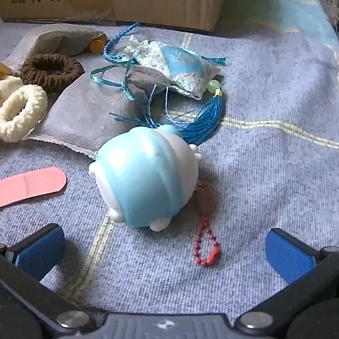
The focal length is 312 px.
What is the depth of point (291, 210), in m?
0.162
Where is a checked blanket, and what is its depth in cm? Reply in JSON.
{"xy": [281, 104], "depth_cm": 21.2}
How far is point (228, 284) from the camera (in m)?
0.135
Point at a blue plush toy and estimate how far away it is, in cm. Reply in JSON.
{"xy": [144, 177], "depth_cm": 13.0}
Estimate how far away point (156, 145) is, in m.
0.134
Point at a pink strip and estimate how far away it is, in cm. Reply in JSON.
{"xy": [15, 192], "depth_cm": 16.6}
